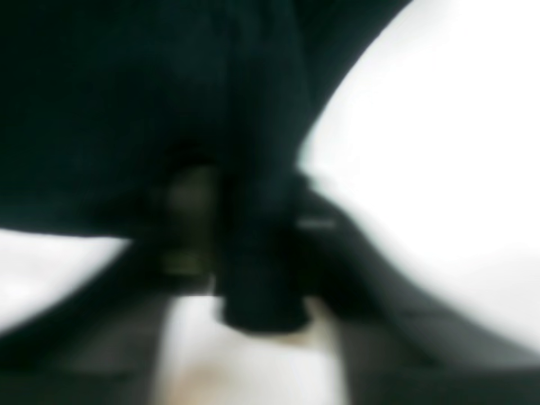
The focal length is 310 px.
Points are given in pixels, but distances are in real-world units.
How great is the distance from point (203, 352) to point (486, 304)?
0.414ft

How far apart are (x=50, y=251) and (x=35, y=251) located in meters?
0.012

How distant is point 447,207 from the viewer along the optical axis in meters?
0.126

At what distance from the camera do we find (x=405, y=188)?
127mm

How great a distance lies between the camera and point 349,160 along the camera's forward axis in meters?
0.129

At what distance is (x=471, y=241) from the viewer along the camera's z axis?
0.126 m

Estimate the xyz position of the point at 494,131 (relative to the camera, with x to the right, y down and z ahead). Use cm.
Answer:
(8.4, -2.7, 12.0)

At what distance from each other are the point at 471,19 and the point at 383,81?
0.036m

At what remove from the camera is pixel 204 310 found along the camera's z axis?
5.80 inches

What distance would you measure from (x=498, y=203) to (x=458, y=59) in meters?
0.057

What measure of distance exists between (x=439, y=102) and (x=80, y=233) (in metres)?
0.166

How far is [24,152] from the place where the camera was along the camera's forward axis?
0.138 metres

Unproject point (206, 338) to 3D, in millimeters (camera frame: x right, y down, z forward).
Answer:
(-31, 67, 149)

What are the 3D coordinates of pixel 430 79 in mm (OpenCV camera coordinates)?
(61, -47, 121)

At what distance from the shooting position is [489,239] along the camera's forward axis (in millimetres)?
125

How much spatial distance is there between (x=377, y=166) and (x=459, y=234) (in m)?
0.042

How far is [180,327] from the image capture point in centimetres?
15.0

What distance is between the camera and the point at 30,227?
0.147 meters
